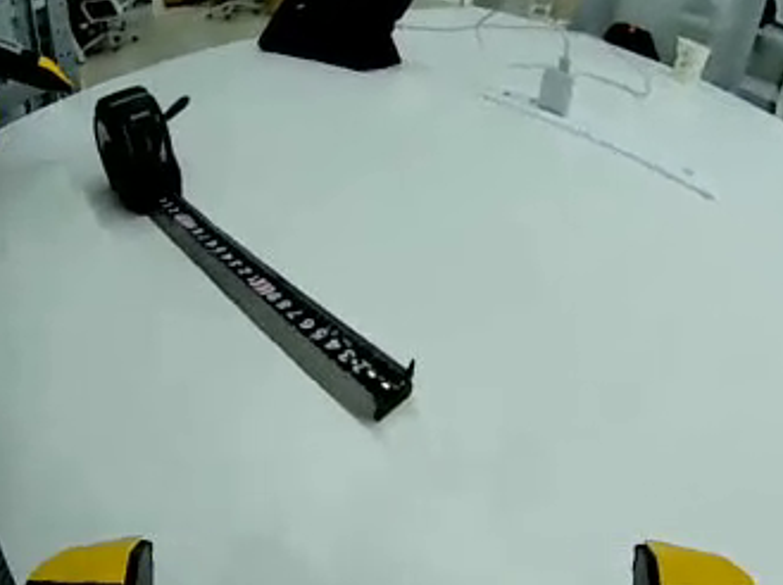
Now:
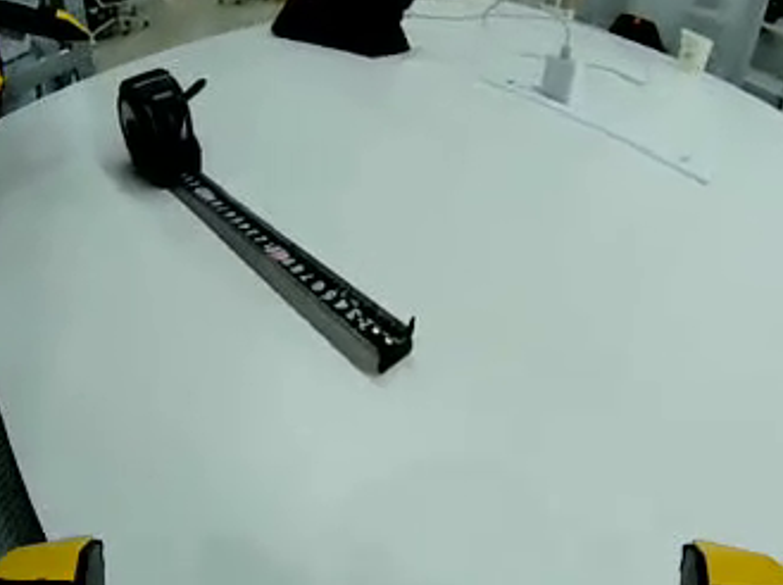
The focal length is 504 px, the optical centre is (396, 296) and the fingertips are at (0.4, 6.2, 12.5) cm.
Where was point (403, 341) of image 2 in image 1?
[401, 385]
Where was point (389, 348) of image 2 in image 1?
[386, 393]
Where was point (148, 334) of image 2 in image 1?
[125, 377]
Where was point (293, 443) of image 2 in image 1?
[283, 500]
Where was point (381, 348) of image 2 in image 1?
[378, 393]
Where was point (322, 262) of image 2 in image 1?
[310, 298]
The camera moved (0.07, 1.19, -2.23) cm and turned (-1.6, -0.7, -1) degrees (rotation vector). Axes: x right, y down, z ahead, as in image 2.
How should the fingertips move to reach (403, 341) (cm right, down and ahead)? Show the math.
Match in image 1: (401, 385)
Lens distortion: small
With the camera's turn undone = (401, 385) rotated by (1.6, 0.7, 1) degrees = (406, 371)
Parallax in y = 371 - 341 = 30 px
Pixels from centre = 371 - 296 = 75 px
Depth = (focal length * move down - pixels from centre * move ahead) / parallax = (504 * 1.19 - 75 * (-2.23)) / 30 = (599.76 - (-167.25)) / 30 = 767.01 / 30 = 25.6 cm
Right of the camera = (x - centre x) * depth / focal length = (403 - 396) * 25.6 / 504 = 0.4 cm
Down from the camera = (y - centre y) * depth / focal length = (341 - 296) * 25.6 / 504 = 2.3 cm
Offset = (right, down, depth) - fingertips = (0.4, 2.3, 25.6) - (0.4, 6.2, 12.5) = (0.0, -3.9, 13.1) cm
Is that point where the fingertips would close? no
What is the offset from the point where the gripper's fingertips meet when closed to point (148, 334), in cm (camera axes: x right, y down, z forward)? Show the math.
Match in image 1: (125, 377)
Lens distortion: too large to triangulate
Depth by eye: about 25.8 cm
Right of the camera: about -13.9 cm
Down from the camera: about 2.1 cm
Offset = (right, down, depth) - fingertips = (-13.9, 2.1, 25.8) - (0.4, 6.2, 12.5) = (-14.3, -4.1, 13.3) cm
Is that point where the fingertips would close? no
